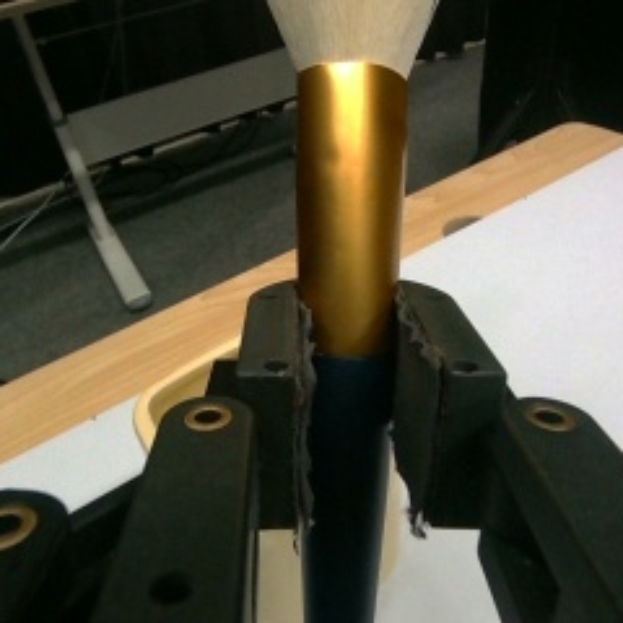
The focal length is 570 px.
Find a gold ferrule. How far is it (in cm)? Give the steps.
Location: (351, 94)
Edge pixels: (344, 354), (354, 64)
Size in pixels = √((354 − 344)² + (354 − 64)²) = 290 px
Physical size ≈ 4.4 cm
Distance from the camera = focal length × physical size ÷ size in pixels = 570 × 4.4 ÷ 290 = 8.6 cm
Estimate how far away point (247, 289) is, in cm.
48.4
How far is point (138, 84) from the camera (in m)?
1.751
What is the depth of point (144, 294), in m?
1.474
